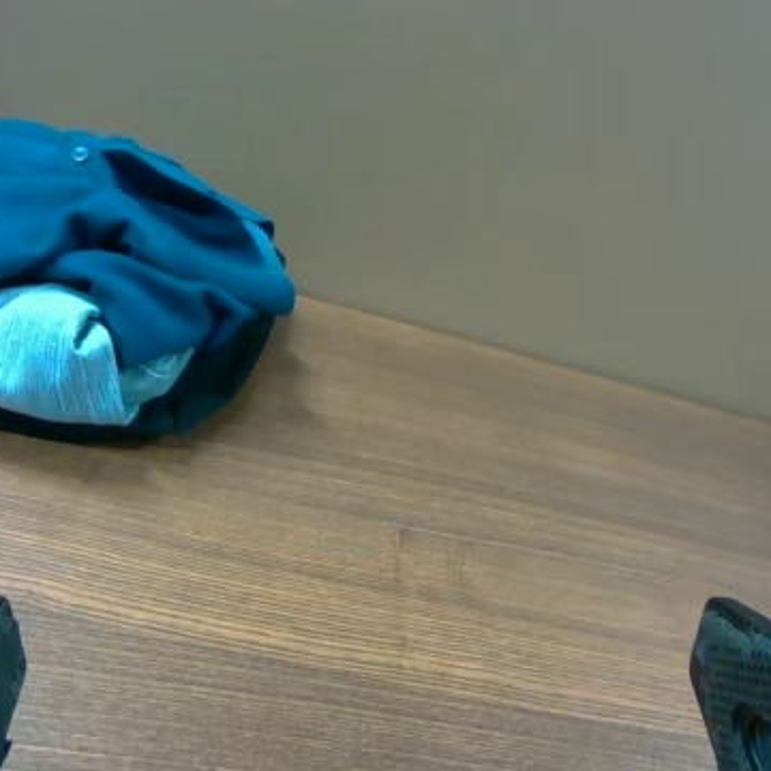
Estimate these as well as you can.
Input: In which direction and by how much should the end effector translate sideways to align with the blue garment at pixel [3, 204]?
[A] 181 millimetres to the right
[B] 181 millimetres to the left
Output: B
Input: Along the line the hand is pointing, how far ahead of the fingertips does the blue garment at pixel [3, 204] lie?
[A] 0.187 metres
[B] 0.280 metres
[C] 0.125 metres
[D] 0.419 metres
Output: B
